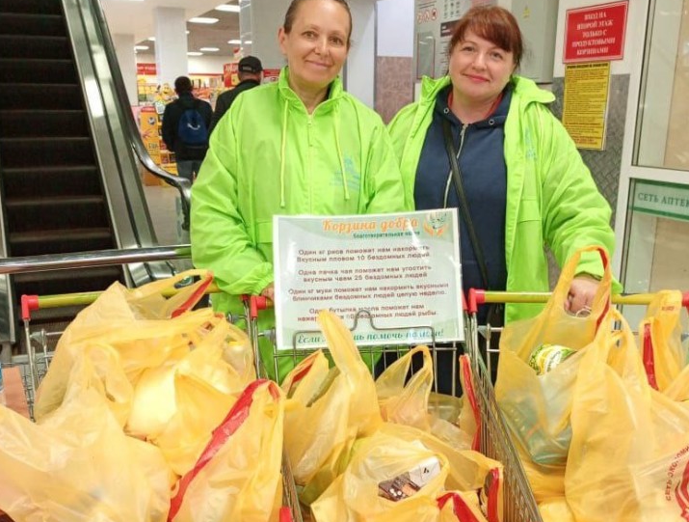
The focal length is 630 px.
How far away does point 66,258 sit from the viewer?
207 cm

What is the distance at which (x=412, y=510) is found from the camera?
3.52ft

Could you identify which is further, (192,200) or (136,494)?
(192,200)

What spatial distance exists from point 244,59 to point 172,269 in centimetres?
334

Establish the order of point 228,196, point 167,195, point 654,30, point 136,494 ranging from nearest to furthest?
point 136,494, point 228,196, point 654,30, point 167,195

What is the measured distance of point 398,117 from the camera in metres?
2.25

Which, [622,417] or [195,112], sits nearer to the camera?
[622,417]

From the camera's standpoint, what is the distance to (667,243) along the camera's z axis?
12.4 feet

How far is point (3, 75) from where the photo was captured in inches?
234

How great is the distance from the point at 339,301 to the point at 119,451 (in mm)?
650

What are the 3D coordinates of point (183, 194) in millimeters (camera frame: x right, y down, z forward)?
(-1122, -464, 4430)

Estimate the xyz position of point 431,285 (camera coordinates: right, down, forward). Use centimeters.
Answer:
(22, 6, 160)

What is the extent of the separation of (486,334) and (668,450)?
592mm

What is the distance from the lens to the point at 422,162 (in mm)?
2065

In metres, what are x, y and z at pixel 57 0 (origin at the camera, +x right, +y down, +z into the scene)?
(-3.06, -2.77, 6.79)

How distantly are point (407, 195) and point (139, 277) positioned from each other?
2.92 metres

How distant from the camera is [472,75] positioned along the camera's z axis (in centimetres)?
196

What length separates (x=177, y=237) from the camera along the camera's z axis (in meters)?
7.79

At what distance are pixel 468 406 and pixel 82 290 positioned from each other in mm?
3711

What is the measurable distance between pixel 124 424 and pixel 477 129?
1.39 metres

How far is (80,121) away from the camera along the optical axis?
5832 mm

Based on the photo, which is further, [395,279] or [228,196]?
[228,196]

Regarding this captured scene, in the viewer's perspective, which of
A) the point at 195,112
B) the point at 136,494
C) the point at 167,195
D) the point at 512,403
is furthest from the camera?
the point at 167,195
